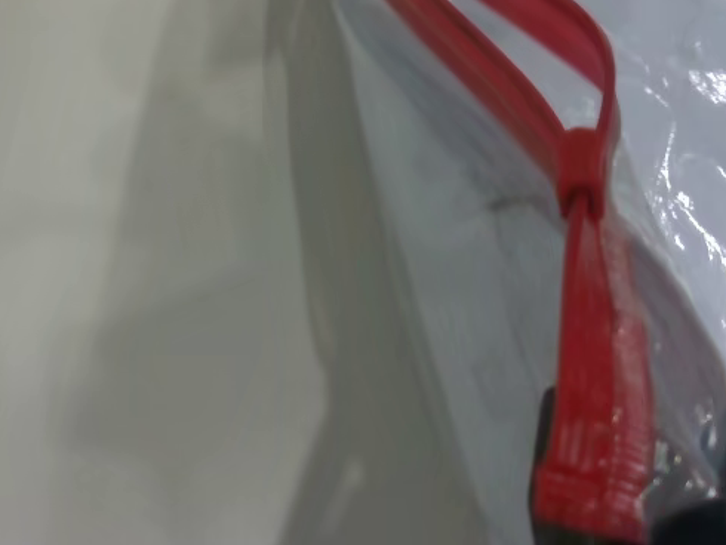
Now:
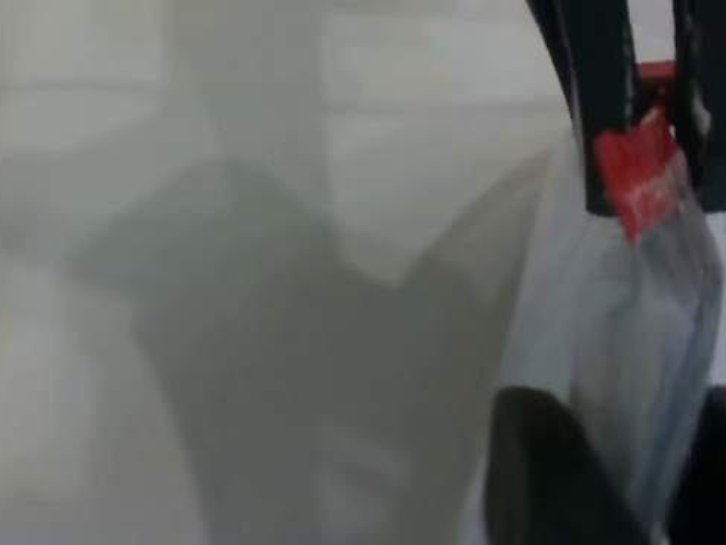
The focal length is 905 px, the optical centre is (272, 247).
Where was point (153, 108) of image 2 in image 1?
out of view
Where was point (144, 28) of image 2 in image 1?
out of view
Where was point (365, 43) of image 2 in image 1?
out of view
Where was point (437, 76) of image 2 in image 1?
out of view
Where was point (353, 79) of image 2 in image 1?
out of view
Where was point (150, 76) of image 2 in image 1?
out of view
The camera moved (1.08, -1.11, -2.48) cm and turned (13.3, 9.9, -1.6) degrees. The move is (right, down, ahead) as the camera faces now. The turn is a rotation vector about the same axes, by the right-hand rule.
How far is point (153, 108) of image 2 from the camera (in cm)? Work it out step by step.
Same point in image 1: out of view, so can't triangulate
Depth by eye ≈ 29.8 cm
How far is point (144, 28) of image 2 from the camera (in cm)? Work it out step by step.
Same point in image 1: out of view, so can't triangulate
Depth by eye ≈ 31.8 cm
